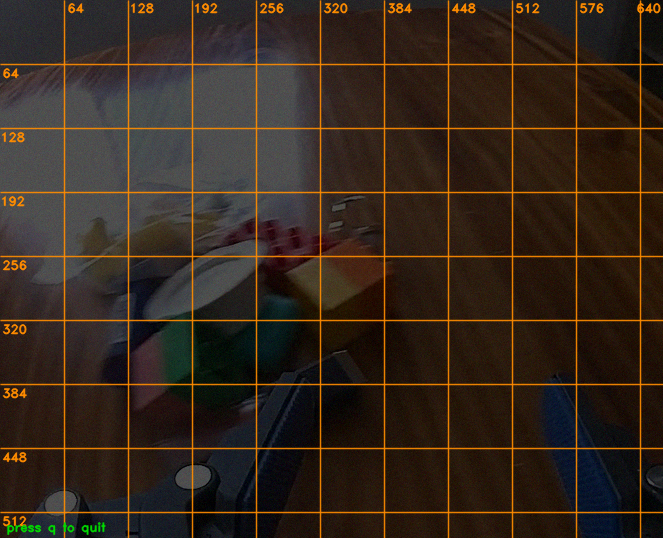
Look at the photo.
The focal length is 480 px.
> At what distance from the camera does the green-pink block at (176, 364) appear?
The camera is separated from the green-pink block at (176, 364) by 0.181 m.
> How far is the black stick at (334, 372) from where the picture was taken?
The distance from the camera to the black stick at (334, 372) is 0.197 m.
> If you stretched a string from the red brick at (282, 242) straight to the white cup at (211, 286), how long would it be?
The distance of the red brick at (282, 242) from the white cup at (211, 286) is about 0.052 m.
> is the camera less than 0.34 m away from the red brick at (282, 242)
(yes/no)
yes
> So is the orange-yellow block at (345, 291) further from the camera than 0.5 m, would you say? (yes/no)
no
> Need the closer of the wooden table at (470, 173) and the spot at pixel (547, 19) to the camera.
Of the wooden table at (470, 173) and the spot at pixel (547, 19), the camera is closer to the wooden table at (470, 173).
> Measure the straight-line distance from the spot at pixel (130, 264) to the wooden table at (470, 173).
Measured point to point, the spot at pixel (130, 264) and the wooden table at (470, 173) are 0.232 m apart.
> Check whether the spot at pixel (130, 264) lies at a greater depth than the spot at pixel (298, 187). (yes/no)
no
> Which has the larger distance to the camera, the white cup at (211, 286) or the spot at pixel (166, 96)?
Of the white cup at (211, 286) and the spot at pixel (166, 96), the more distant from the viewpoint is the spot at pixel (166, 96).
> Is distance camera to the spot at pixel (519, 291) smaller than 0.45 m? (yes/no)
yes
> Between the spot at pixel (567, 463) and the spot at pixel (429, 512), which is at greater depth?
When the spot at pixel (567, 463) and the spot at pixel (429, 512) are compared by camera distance, the farther is the spot at pixel (429, 512).
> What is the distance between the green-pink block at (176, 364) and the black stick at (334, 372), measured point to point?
The distance from the green-pink block at (176, 364) to the black stick at (334, 372) is 0.065 m.
